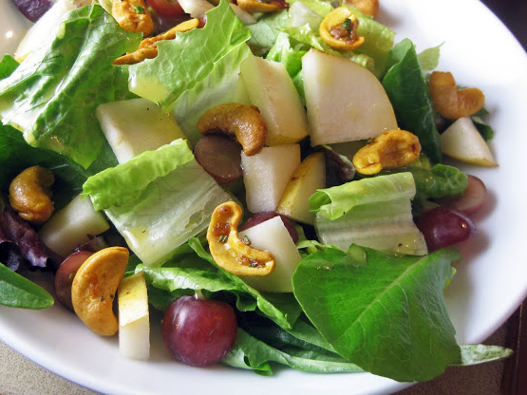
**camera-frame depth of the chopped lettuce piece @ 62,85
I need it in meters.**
About 0.249 m

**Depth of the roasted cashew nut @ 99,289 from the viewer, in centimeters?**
About 23.6 cm

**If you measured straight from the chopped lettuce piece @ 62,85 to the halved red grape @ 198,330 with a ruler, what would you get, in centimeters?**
About 8.4 cm

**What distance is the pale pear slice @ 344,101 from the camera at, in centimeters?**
About 26.9 cm

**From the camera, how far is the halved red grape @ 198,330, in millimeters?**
About 232 mm

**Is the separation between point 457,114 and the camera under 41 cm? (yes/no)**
Yes

